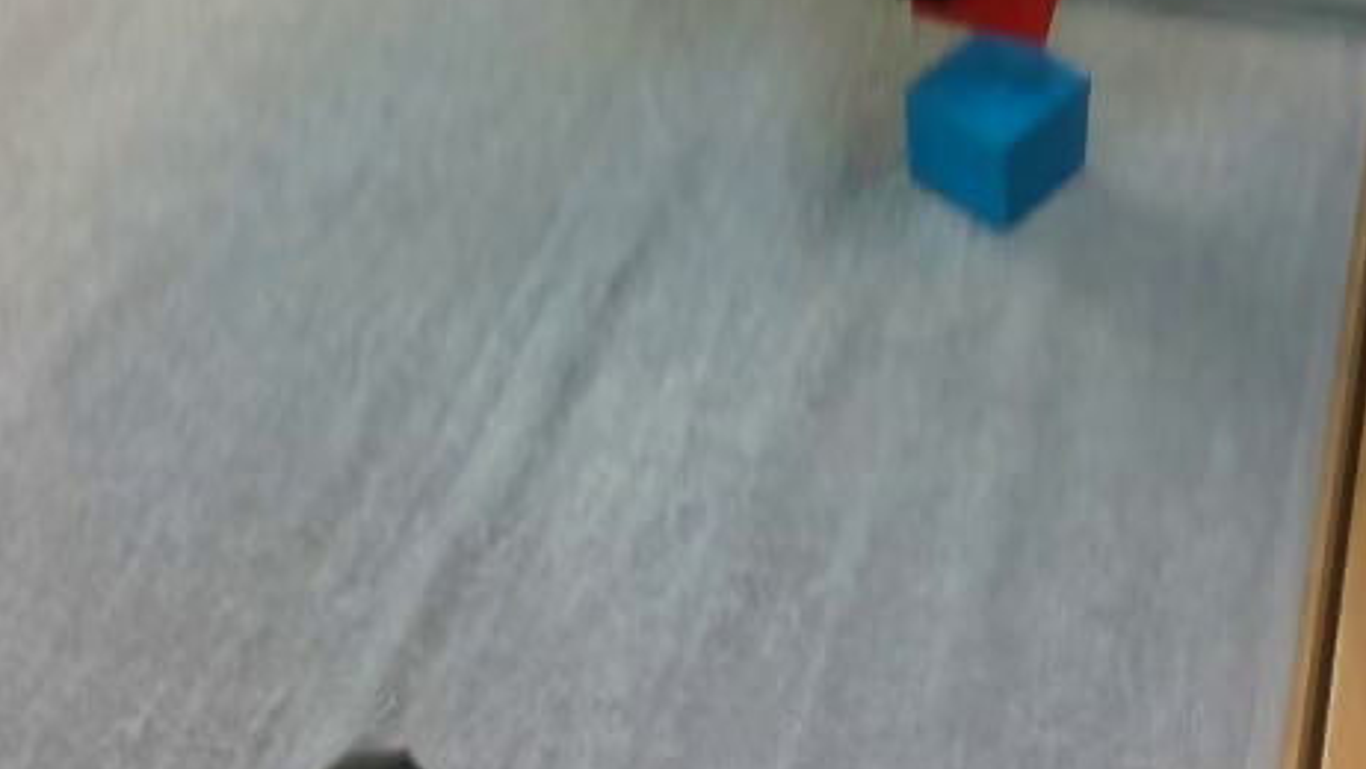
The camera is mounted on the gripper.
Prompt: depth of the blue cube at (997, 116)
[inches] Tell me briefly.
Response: The camera sees the blue cube at (997, 116) at a depth of 20.4 in.

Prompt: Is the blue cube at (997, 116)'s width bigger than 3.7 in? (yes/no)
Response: no

